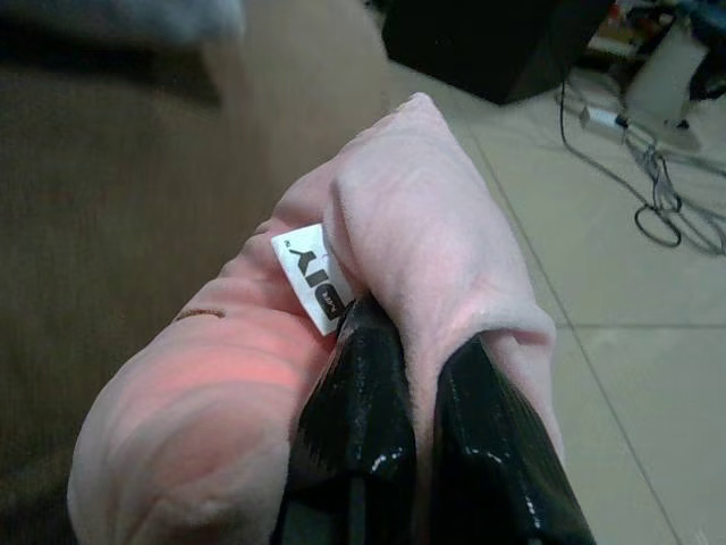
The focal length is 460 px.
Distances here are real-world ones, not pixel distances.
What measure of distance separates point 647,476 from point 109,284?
79.9 cm

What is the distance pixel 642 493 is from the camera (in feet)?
2.25

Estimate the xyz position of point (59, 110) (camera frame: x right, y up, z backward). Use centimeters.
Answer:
(-15.2, 8.1, -23.4)

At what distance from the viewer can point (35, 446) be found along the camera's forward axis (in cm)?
18.6

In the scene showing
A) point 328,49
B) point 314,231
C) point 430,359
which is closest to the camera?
point 430,359

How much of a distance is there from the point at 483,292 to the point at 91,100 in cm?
24.7

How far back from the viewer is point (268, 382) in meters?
0.09

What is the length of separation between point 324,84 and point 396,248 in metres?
0.31

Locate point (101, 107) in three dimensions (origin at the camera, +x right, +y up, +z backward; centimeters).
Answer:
(-13.6, 8.6, -24.3)

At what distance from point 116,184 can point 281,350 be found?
17.4cm

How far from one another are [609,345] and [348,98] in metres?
0.72

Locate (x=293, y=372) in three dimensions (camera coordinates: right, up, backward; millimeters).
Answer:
(-14, -19, -91)

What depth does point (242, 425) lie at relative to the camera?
0.07m

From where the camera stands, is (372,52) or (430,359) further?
(372,52)

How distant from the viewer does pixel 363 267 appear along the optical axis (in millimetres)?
89

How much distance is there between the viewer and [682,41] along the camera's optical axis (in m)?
1.37

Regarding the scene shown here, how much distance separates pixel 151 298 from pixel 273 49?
216mm

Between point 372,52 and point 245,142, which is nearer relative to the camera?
point 245,142

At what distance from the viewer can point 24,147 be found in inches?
8.67

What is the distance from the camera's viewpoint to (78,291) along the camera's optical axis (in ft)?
0.66

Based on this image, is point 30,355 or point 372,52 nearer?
point 30,355

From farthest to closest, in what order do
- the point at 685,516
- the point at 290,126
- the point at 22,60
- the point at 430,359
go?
the point at 685,516
the point at 290,126
the point at 22,60
the point at 430,359

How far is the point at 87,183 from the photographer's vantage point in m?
0.22
